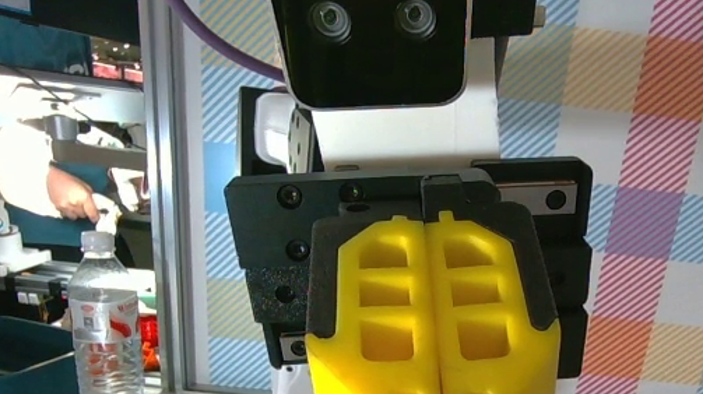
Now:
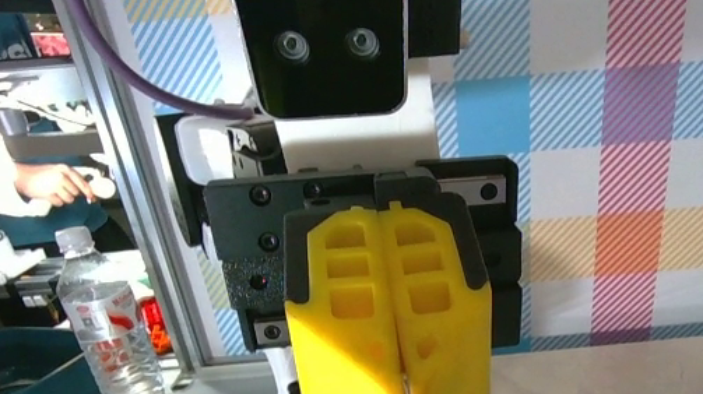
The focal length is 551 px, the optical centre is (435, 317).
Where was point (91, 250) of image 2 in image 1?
[110, 255]
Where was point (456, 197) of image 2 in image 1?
moved
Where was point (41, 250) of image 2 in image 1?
[48, 252]
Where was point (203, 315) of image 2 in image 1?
[197, 339]
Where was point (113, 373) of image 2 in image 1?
[97, 377]
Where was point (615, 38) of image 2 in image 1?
[630, 161]
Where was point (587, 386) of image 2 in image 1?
out of view
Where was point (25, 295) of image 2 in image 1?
[21, 291]
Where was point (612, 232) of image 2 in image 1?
[603, 334]
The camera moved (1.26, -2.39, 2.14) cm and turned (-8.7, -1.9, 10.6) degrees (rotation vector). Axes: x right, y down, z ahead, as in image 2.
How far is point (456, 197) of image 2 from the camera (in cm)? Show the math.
In image 1: it moved, so can't triangulate
Depth by eye: about 15.6 cm
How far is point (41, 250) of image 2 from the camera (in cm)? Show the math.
In image 1: (48, 252)
Lens distortion: small
Without the rotation = (48, 252) rotated by (8.7, 1.9, -10.6) degrees = (54, 240)
Disparity in x = 54 - 41 = 13 px
Pixels from centre = 54 - 435 = -381 px
Depth = (focal length * move right - pixels from centre * move ahead) / disparity = (551 * 1.26 - (-381) * 2.14) / 13 = (694.26 - (-815.34)) / 13 = 1509.6 / 13 = 116.1 cm
